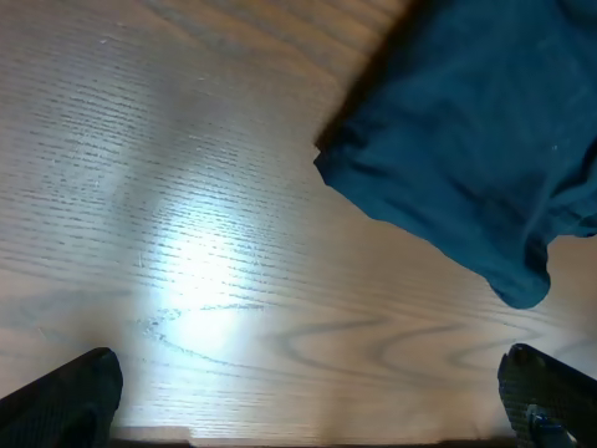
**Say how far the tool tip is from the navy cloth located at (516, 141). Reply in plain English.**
Distance is 26.6cm.

